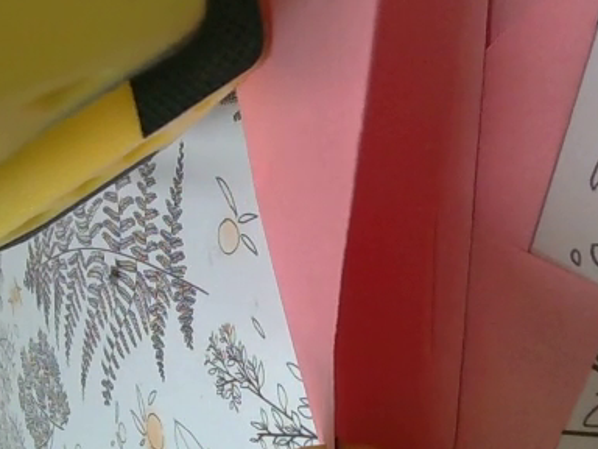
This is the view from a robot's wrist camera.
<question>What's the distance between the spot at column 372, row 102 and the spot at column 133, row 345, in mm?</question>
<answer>119 mm or so.</answer>
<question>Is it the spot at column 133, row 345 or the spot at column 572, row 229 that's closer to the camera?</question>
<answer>The spot at column 572, row 229 is closer.</answer>
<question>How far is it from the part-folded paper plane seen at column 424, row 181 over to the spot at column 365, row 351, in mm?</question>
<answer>roughly 27 mm</answer>
